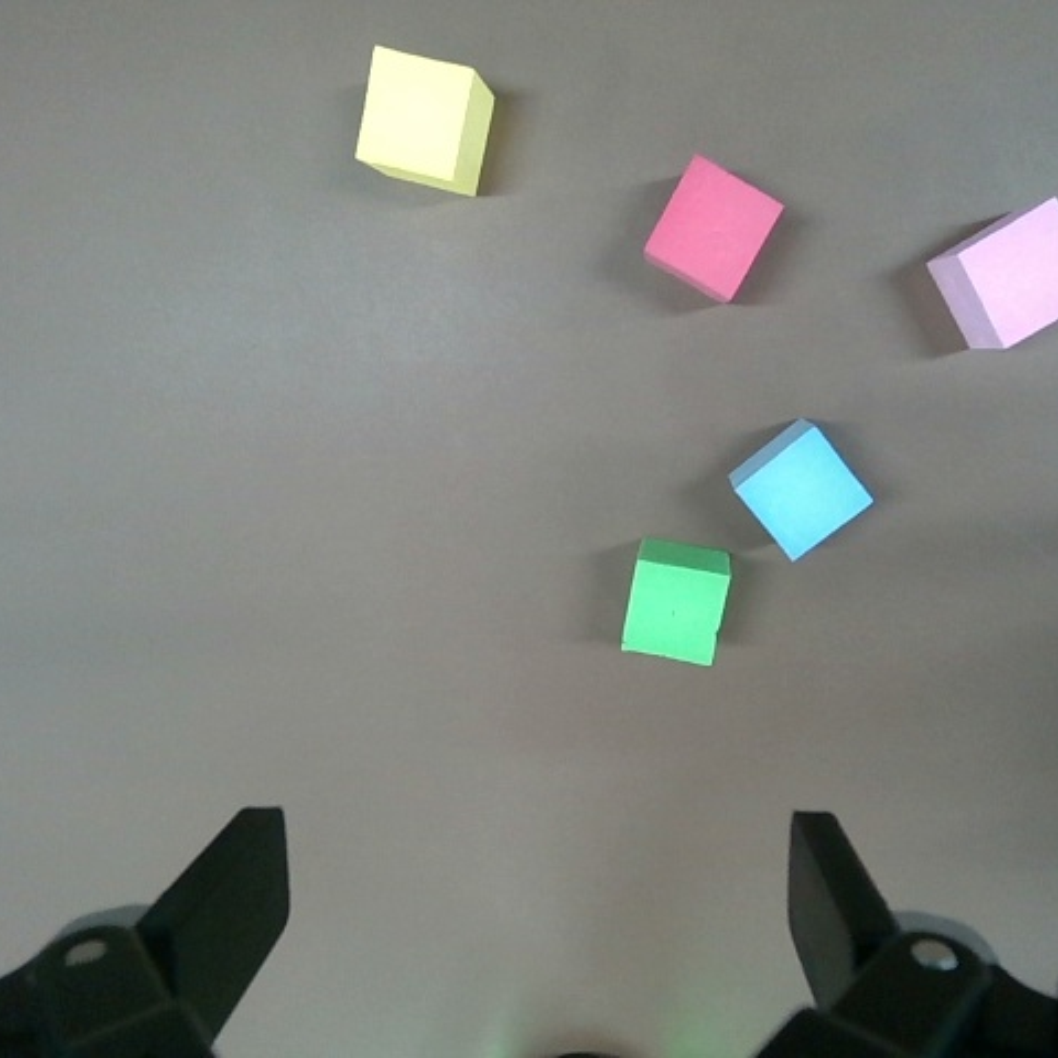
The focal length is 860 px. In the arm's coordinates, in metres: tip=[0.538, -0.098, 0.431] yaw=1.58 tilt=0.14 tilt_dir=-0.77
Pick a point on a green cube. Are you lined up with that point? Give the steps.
Green cube: pixel (679, 578)
Spot straight below the gripper: (639, 509)
Gap right in the picture ≈ 0.028 m
Gap up in the picture ≈ -0.034 m
Picture right, in the arm's axes = (cos(yaw), sin(yaw)) = (cos(1.58), sin(1.58)) = (-0.009, 1.000)
Picture up, in the arm's axes = (-sin(yaw), cos(yaw)) = (-1.000, -0.009)
Move = gap right × picture right + gap up × picture up = 0.028 × (-0.009, 1.000) + (-0.034) × (-1.000, -0.009) = (0.034, 0.028) m
Target = tip + move = (0.538, -0.098) + (0.034, 0.028) = (0.572, -0.070) m
Distance to move = √(0.034² + 0.028²) = 0.044 m
Lined up (within 0.02 m)? 0.044 ≥ 0.02, so no
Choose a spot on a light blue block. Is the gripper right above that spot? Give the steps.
Light blue block: pixel (796, 486)
Spot straight below the gripper: (639, 509)
Gap right in the picture ≈ 0.098 m
Gap up in the picture ≈ 0.023 m
Picture right, in the arm's axes = (cos(yaw), sin(yaw)) = (cos(1.58), sin(1.58)) = (-0.009, 1.000)
Picture up, in the arm's axes = (-sin(yaw), cos(yaw)) = (-1.000, -0.009)
Move = gap right × picture right + gap up × picture up = 0.098 × (-0.009, 1.000) + 0.023 × (-1.000, -0.009) = (-0.024, 0.098) m
Target = tip + move = (0.538, -0.098) + (-0.024, 0.098) = (0.514, 0.000) m
Distance to move = √((-0.024)² + 0.098²) = 0.101 m
Lined up (within 0.02 m)? 0.101 ≥ 0.02, so no
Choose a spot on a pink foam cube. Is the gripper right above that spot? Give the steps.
Pink foam cube: pixel (708, 236)
Spot straight below the gripper: (639, 509)
Gap right in the picture ≈ 0.044 m
Gap up in the picture ≈ 0.169 m
Picture right, in the arm's axes = (cos(yaw), sin(yaw)) = (cos(1.58), sin(1.58)) = (-0.009, 1.000)
Picture up, in the arm's axes = (-sin(yaw), cos(yaw)) = (-1.000, -0.009)
Move = gap right × picture right + gap up × picture up = 0.044 × (-0.009, 1.000) + 0.169 × (-1.000, -0.009) = (-0.169, 0.042) m
Target = tip + move = (0.538, -0.098) + (-0.169, 0.042) = (0.369, -0.056) m
Distance to move = √((-0.169)² + 0.042²) = 0.174 m
Lined up (within 0.02 m)? 0.174 ≥ 0.02, so no
